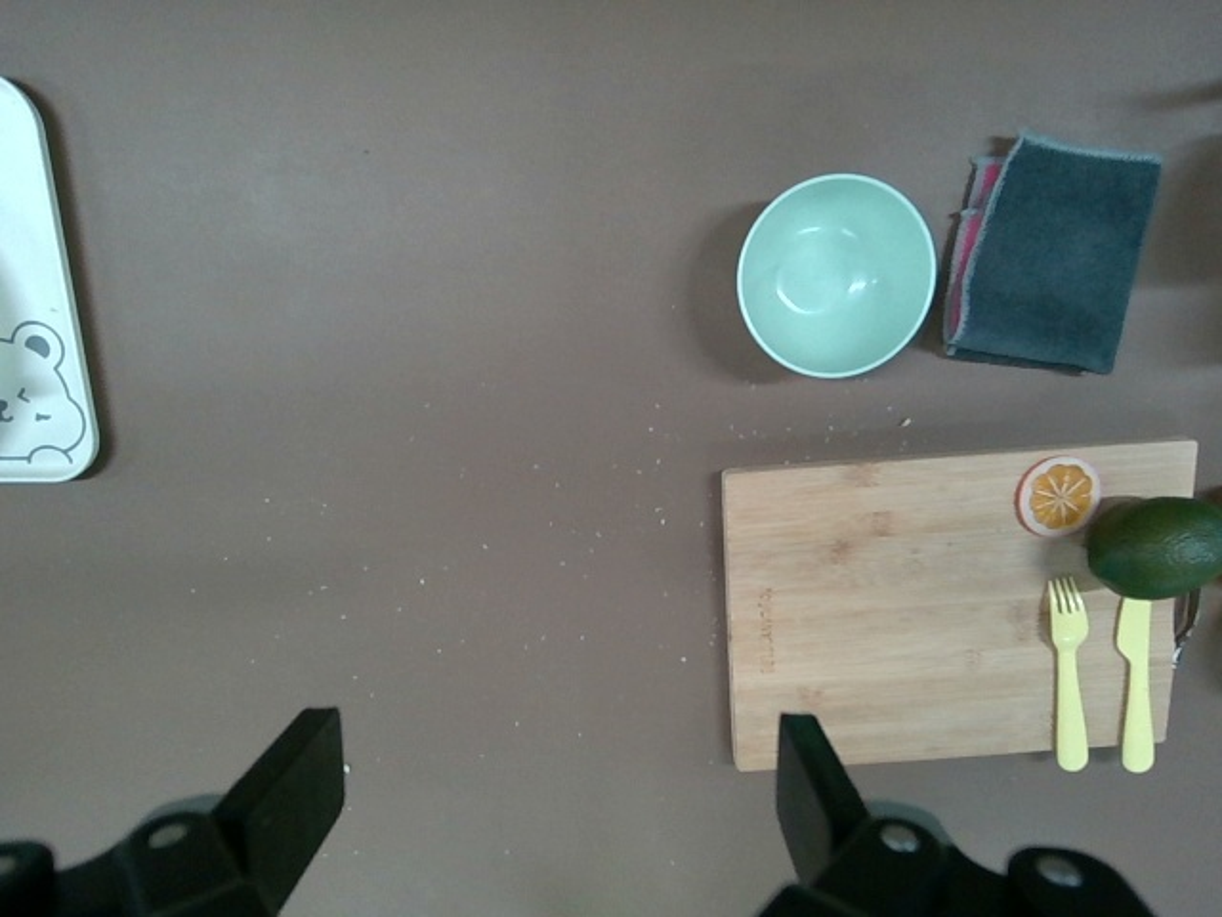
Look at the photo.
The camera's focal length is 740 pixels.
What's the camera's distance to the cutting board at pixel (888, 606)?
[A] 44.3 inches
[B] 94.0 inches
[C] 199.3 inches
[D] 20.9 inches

[D] 20.9 inches

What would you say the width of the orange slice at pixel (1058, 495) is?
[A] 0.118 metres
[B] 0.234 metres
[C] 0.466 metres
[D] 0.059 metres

[D] 0.059 metres

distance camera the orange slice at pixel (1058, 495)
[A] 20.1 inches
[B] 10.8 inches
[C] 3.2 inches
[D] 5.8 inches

[A] 20.1 inches

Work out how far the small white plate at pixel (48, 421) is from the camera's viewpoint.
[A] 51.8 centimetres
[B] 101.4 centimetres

[A] 51.8 centimetres

